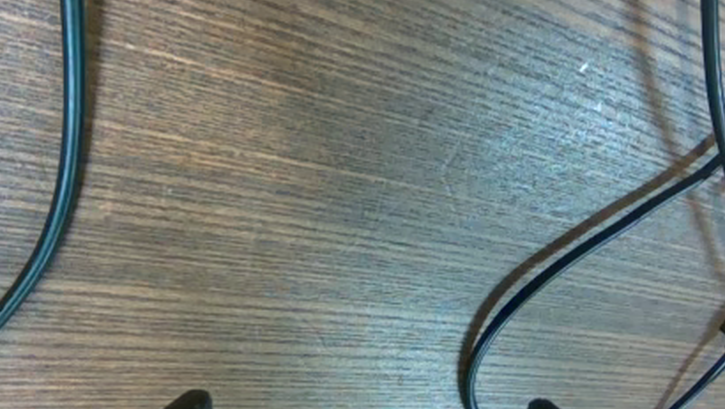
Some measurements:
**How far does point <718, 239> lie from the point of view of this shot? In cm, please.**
18.1 cm

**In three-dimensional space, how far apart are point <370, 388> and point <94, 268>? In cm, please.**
7.8 cm

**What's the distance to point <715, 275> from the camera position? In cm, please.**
18.8 cm

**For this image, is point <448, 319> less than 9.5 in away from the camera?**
Yes

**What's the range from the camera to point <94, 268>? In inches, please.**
4.6 in

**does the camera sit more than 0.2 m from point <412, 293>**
No

